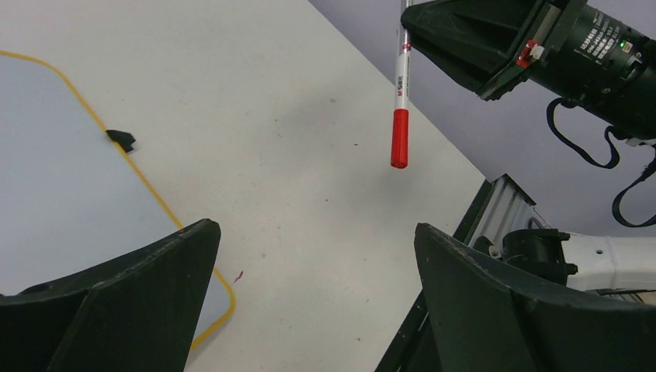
Input: hey which is further back, the surface at column 603, row 29 or the surface at column 93, row 307
Options: the surface at column 93, row 307 | the surface at column 603, row 29
Output: the surface at column 603, row 29
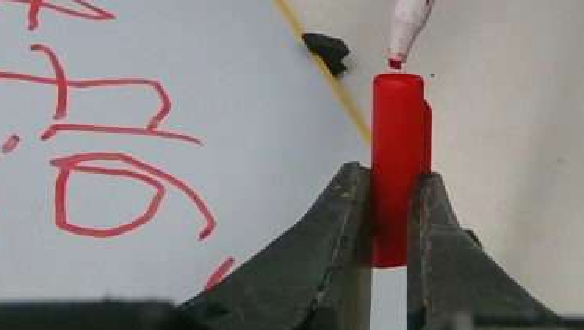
Input: hey which is further back, the surface at column 113, row 175 or the surface at column 194, row 30
Options: the surface at column 194, row 30 | the surface at column 113, row 175
Output: the surface at column 194, row 30
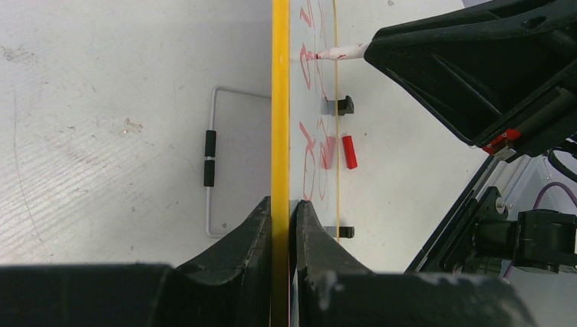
Input: hey which is further back, the surface at column 269, row 292 or the surface at column 517, row 231
Options: the surface at column 269, row 292 | the surface at column 517, row 231
Output: the surface at column 517, row 231
